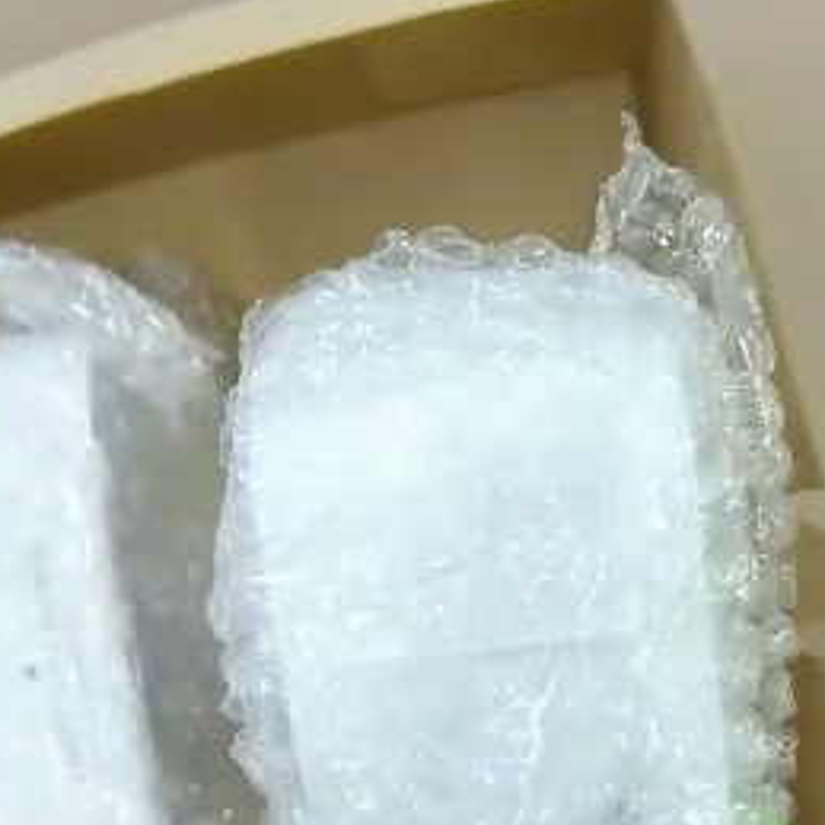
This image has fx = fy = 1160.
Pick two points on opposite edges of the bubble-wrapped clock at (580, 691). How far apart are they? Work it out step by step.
Real size ~ 6.3 cm
Endpoints: (230, 691), (788, 691)
Size in pixels = 788 - 230 = 558 px
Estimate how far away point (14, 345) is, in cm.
20.4
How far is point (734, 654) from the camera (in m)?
0.120
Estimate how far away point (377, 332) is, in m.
0.118
